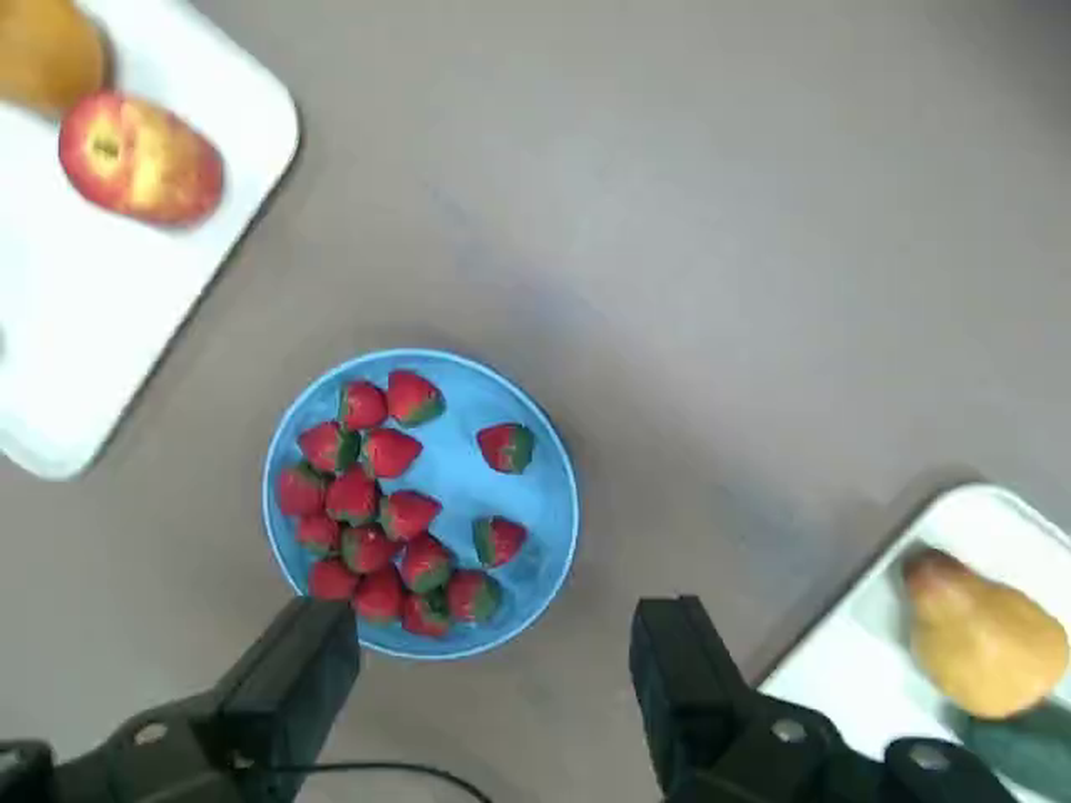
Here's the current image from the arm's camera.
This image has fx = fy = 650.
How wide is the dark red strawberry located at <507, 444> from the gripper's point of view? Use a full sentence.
Measured across, the dark red strawberry located at <507, 444> comes to 31 millimetres.
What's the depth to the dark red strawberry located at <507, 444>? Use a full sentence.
The photo places the dark red strawberry located at <507, 444> at a depth of 374 millimetres.
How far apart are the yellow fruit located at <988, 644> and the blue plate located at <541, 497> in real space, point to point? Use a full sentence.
A straight line from the yellow fruit located at <988, 644> to the blue plate located at <541, 497> would be 256 millimetres long.
